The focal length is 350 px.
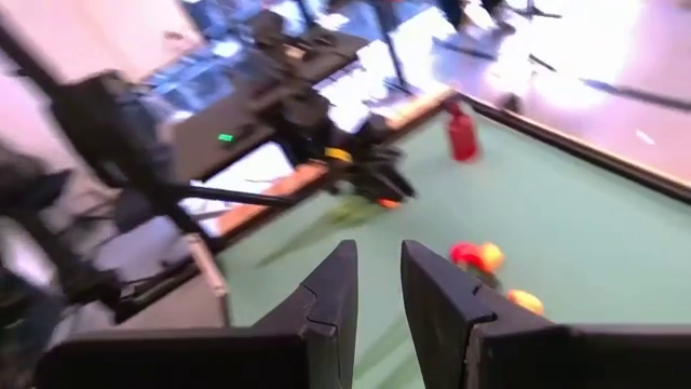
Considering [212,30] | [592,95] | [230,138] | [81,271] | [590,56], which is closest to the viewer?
[81,271]

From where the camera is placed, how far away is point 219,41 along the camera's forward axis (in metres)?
2.96

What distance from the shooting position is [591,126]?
1.89m

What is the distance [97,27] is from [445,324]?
338.5cm

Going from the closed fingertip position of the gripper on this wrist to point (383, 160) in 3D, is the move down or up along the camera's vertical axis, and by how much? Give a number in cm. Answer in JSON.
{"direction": "up", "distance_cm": 7.5}

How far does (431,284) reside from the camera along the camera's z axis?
3.04 inches

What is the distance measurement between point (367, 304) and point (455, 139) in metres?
0.38

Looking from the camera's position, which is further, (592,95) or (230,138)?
(592,95)

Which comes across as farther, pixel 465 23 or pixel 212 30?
pixel 465 23

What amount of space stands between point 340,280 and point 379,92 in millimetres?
3202

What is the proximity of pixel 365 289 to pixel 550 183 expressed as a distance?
1.269 feet

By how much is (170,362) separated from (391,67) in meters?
3.19

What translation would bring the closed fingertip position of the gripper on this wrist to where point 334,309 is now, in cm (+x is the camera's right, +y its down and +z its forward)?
(-1.4, 0.2, -4.6)

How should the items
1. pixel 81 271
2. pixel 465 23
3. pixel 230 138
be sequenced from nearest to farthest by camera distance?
pixel 81 271 → pixel 230 138 → pixel 465 23

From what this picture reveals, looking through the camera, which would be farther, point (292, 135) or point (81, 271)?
point (292, 135)

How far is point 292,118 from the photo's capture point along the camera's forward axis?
536mm

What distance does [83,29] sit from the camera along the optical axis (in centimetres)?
254.0

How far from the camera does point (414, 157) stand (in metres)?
0.85

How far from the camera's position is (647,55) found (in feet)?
6.97

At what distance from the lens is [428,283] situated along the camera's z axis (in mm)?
80

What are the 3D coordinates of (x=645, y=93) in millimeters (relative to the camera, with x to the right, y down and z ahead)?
(1607, -556, 1908)

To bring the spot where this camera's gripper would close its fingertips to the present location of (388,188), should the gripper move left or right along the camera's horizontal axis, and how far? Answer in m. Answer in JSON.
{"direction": "right", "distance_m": 0.044}

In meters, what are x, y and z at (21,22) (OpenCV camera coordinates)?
(-2.276, -1.183, 2.393)

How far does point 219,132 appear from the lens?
125.3cm

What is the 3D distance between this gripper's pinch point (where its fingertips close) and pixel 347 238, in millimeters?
633

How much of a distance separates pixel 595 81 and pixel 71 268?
2659mm

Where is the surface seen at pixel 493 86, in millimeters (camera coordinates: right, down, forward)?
(1024, -780, 2530)
